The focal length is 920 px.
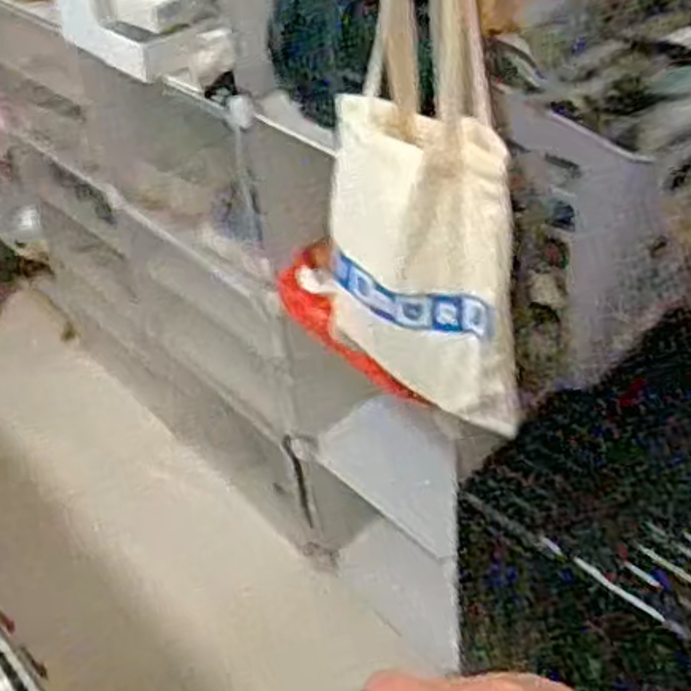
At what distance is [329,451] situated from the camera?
1.41m

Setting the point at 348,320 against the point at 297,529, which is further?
the point at 297,529

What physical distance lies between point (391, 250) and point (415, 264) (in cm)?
2.4

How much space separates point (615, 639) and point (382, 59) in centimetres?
61.2

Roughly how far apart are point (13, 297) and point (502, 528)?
1.54m

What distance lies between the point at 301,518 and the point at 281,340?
47.7 centimetres

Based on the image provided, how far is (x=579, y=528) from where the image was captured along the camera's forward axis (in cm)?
98.6

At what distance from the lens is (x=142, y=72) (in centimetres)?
113.1

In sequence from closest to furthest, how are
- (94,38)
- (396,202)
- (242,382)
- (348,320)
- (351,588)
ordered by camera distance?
(396,202), (348,320), (94,38), (242,382), (351,588)

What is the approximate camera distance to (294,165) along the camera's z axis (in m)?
1.08

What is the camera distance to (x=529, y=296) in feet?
3.03

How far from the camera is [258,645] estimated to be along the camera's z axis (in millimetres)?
1682

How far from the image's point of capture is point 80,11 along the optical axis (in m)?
1.13

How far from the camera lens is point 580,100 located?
73.8 cm

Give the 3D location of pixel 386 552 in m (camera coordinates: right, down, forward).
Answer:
(0.061, 0.344, 1.649)

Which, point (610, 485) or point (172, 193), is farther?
point (172, 193)

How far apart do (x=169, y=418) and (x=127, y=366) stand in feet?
0.61

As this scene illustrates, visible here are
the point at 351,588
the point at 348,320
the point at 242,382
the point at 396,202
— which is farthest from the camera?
the point at 351,588

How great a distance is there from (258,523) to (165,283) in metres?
0.49

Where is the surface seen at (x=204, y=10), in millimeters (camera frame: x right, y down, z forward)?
(-176, -423, 1109)

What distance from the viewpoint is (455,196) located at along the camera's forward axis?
31.56 inches

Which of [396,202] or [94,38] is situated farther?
[94,38]

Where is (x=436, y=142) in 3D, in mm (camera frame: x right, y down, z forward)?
(74, -173, 782)
